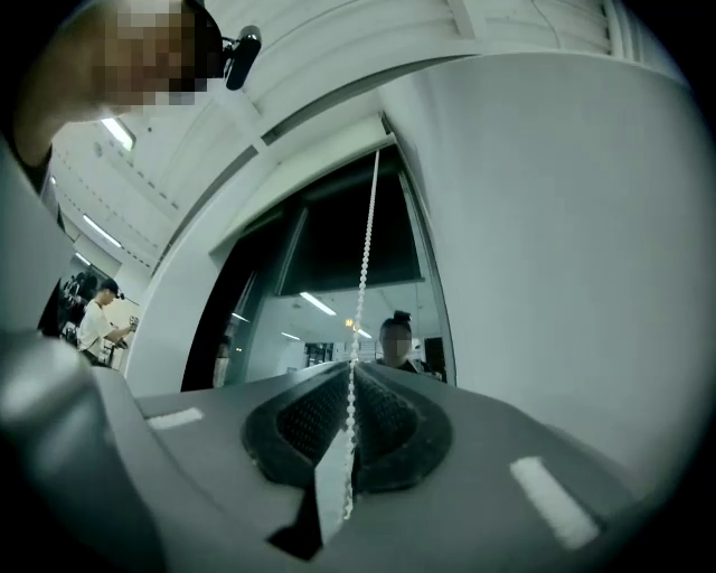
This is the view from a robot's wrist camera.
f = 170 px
From the viewpoint of this photo, the surface at <264, 180> is 33in away.
The camera depth at the surface at <218, 265> is 23in.
The camera depth at the surface at <244, 142> is 35in.
The surface at <233, 158> lies at a distance from the surface at <264, 180> of about 24in.
